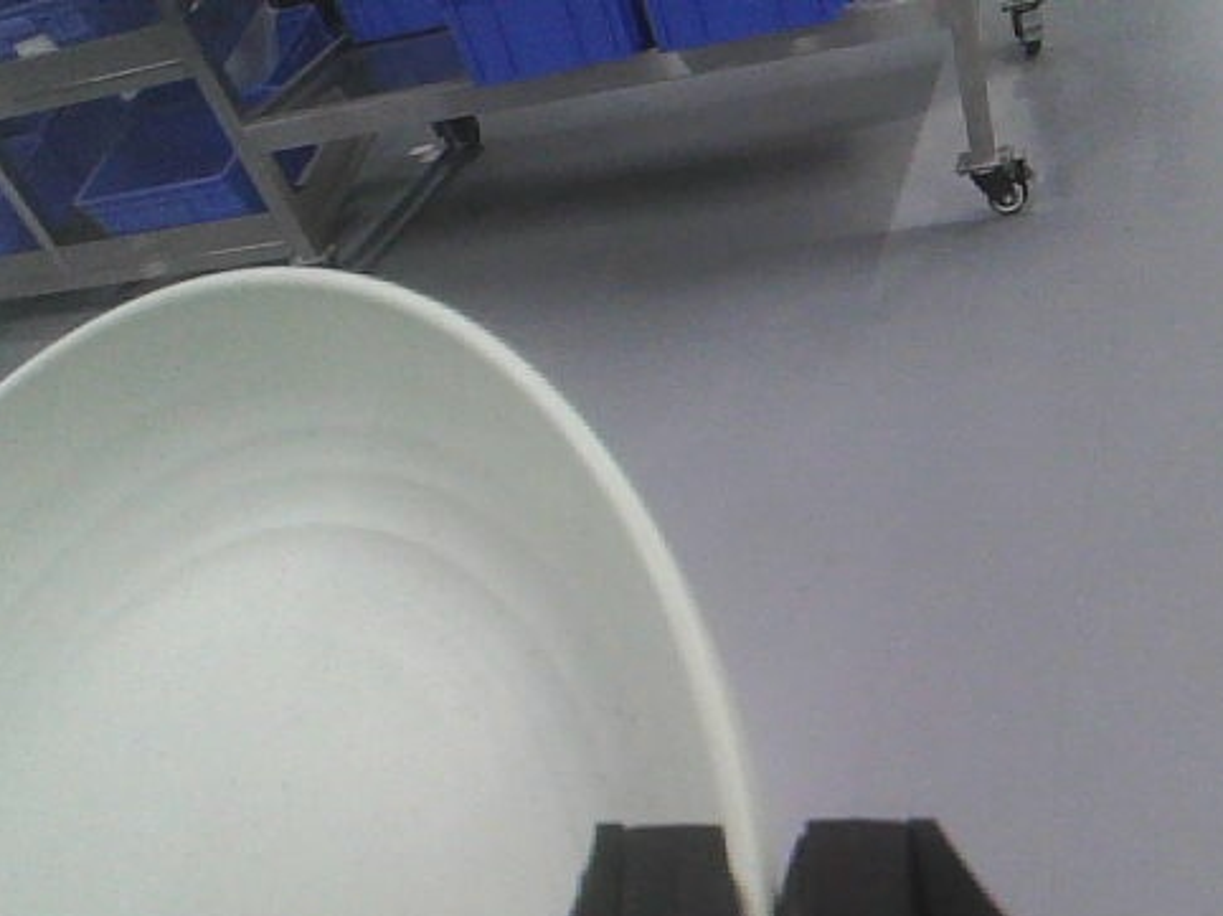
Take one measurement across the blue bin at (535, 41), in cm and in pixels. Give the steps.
Actual size ≈ 32.2 cm
Edges: (457, 41), (645, 41)
Apparent size = 645 - 457 = 188 px
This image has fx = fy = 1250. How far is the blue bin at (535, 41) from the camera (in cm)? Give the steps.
Depth = focal length · actual size / apparent size = 1250 · 32.2 / 188 = 214.1 cm
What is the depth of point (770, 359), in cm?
200.5
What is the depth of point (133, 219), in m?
2.60
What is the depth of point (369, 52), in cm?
248.6
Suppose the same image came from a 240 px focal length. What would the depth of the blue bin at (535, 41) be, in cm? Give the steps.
Depth = focal length · actual size / apparent size = 240 · 32.2 / 188 = 41.1 cm
